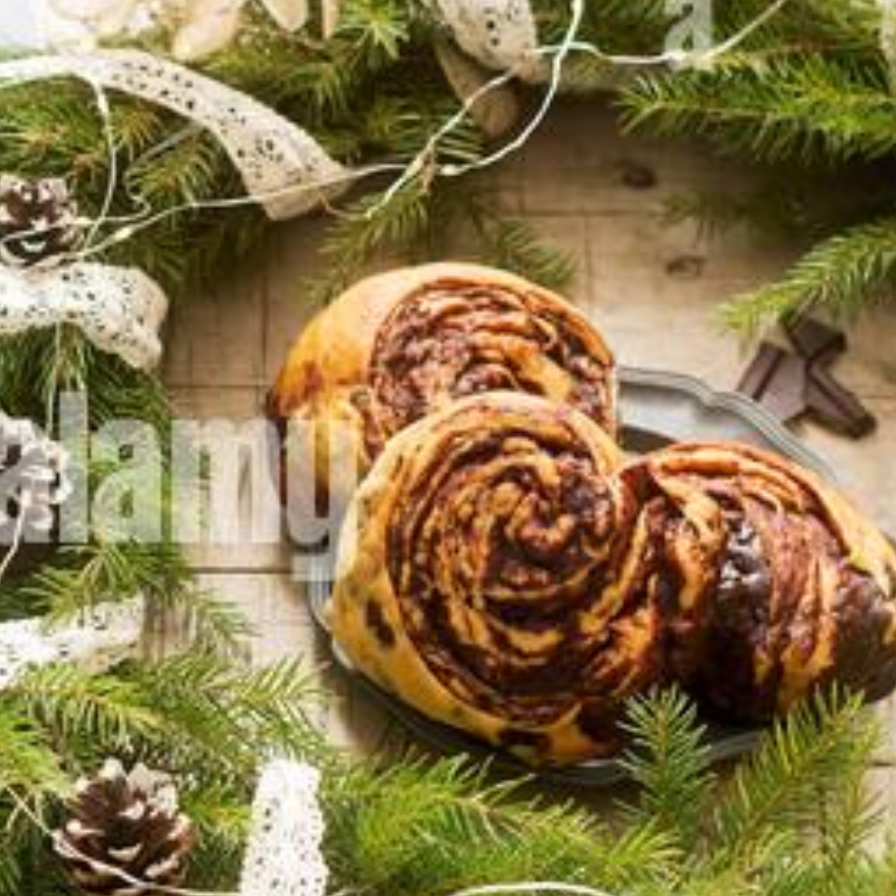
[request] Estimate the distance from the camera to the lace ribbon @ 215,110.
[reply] I'd estimate 1.5 meters.
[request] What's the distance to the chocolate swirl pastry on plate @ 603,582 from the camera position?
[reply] 1.4 meters.
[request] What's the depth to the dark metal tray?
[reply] The camera is 1.5 meters from the dark metal tray.
